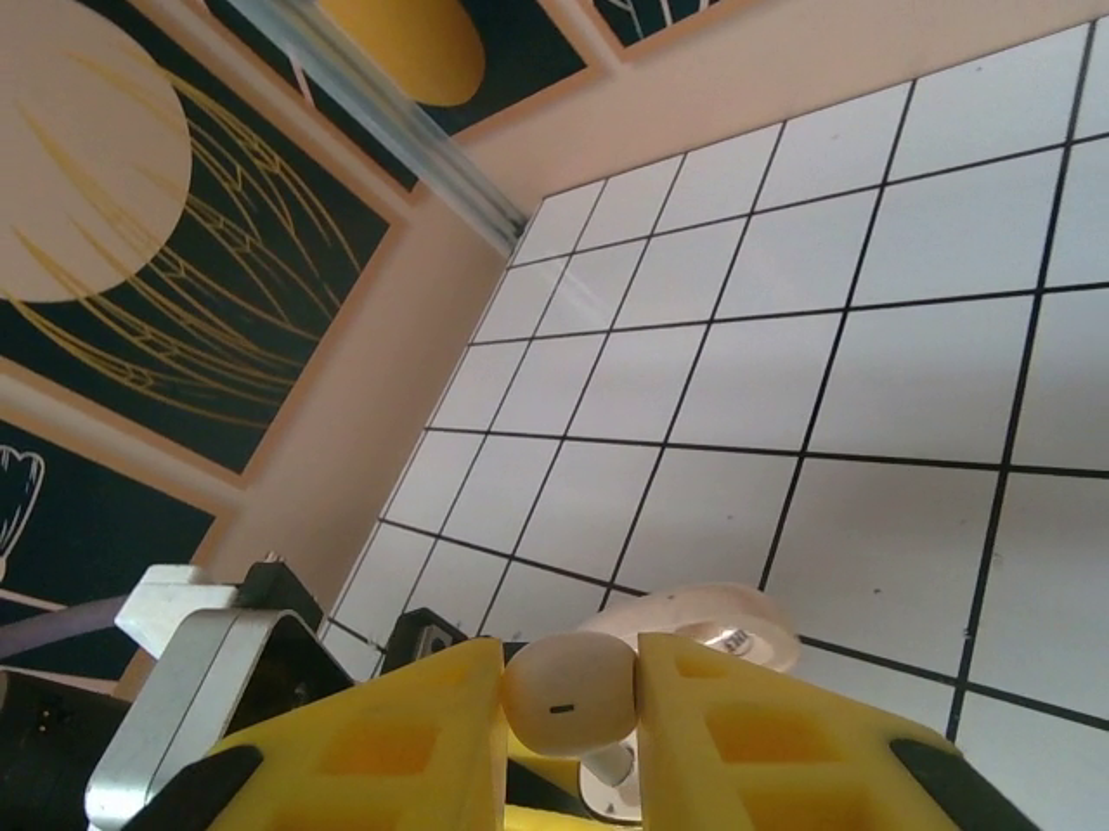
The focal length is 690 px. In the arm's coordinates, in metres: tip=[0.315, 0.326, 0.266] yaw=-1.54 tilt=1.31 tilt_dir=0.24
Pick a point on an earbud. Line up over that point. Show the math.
Earbud: pixel (567, 693)
Going straight down, the gripper lands at: (569, 675)
Gap right in the image ≈ 0.003 m
Gap up in the image ≈ -0.004 m
Image right, in the arm's axes = (cos(yaw), sin(yaw)) = (cos(-1.54), sin(-1.54)) = (0.031, -1.000)
Image up, in the arm's axes = (-sin(yaw), cos(yaw)) = (1.000, 0.031)
Move = gap right × image right + gap up × image up = 0.003 × (0.031, -1.000) + (-0.004) × (1.000, 0.031) = (-0.004, -0.003) m
New position = tip + move = (0.315, 0.326) + (-0.004, -0.003) = (0.311, 0.323) m
Length of the move = √((-0.004)² + (-0.003)²) = 0.005 m
Lined up before the move (within 0.02 m)? 0.005 < 0.02, so yes
